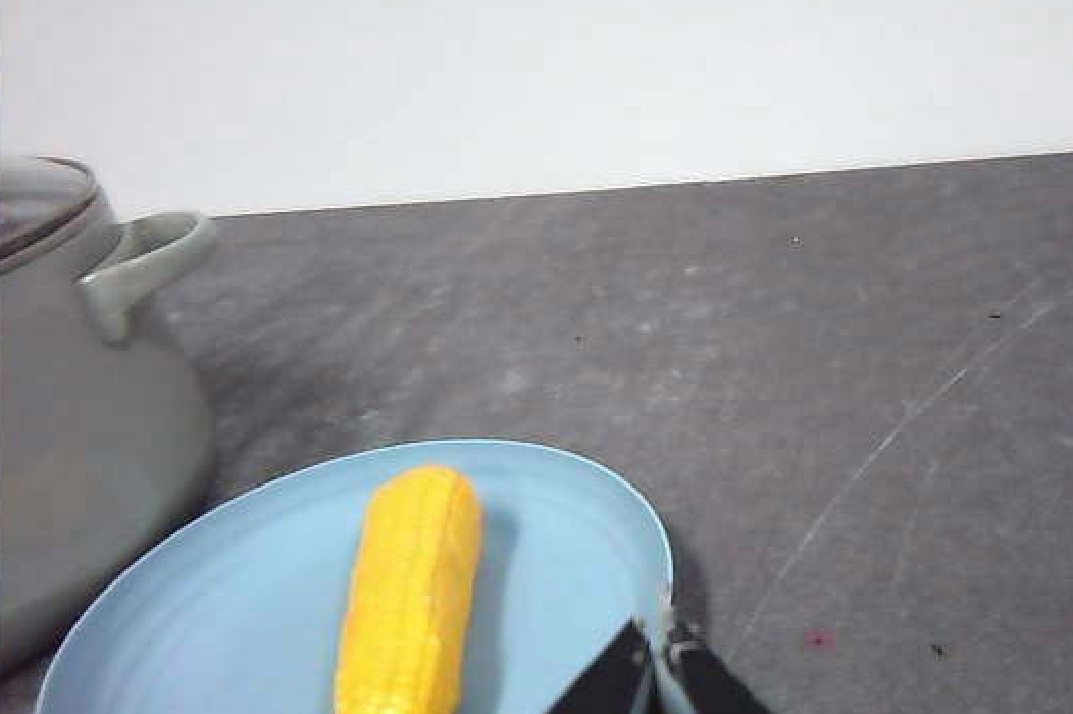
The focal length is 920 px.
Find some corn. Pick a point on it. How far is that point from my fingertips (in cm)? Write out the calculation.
Where the fingertips would meet: pixel (655, 639), depth ≈ 13.4 cm
Corn: pixel (411, 619), depth ≈ 27.2 cm
Forward = object depth − fingertip depth = 27.2 − 13.4 = 13.8 cm
Right of the fingertips ≈ -7.2 cm
Down from the fingertips ≈ 2.1 cm
Distance = √(forward² + right² + down²) = √(13.8² + (-7.2)² + 2.1²) = 15.7 cm
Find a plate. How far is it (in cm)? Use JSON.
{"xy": [172, 692], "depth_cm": 30.0}
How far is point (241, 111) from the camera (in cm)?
75.9
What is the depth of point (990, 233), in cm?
57.9
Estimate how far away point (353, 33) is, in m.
0.72
